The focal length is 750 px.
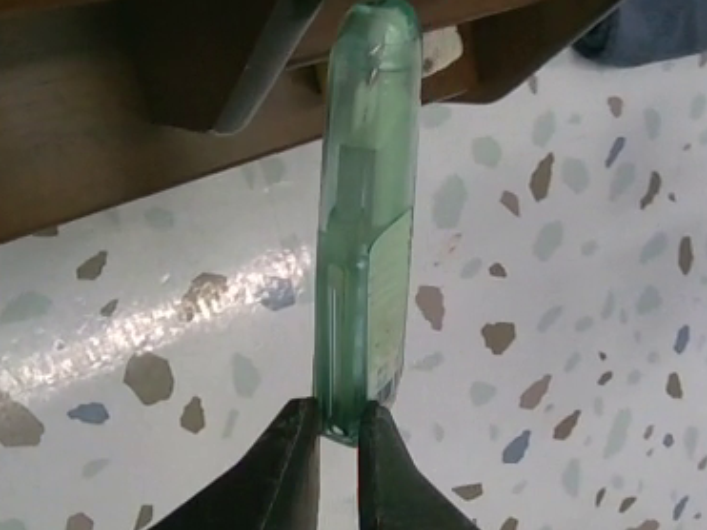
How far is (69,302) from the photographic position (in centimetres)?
22.0

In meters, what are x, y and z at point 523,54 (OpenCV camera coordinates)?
(0.048, -0.059, 0.209)

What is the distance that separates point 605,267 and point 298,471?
0.27 metres

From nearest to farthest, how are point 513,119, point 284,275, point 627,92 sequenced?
point 284,275 → point 513,119 → point 627,92

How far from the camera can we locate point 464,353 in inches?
12.00

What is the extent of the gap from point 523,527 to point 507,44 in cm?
23.1

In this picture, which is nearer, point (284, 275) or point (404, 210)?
point (404, 210)

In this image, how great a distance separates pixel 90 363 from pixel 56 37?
101 millimetres

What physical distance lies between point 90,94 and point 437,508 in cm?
12.5

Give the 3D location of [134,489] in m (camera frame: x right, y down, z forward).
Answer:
(-0.071, 0.072, 0.239)

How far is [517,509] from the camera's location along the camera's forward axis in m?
0.34

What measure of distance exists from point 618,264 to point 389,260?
0.25 metres

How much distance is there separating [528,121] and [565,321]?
0.09 m

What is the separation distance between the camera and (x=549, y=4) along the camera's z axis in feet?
0.64

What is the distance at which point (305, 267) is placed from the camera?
0.26 m

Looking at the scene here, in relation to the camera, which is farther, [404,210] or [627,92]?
[627,92]

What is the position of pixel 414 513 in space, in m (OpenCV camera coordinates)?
(0.007, 0.030, 0.089)

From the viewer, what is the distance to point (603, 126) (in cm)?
32.6

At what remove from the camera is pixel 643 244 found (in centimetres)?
35.5

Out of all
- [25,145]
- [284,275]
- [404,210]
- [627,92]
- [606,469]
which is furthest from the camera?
[606,469]

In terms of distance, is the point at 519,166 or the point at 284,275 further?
the point at 519,166

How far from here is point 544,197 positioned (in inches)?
12.38

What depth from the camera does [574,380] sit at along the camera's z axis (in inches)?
13.56
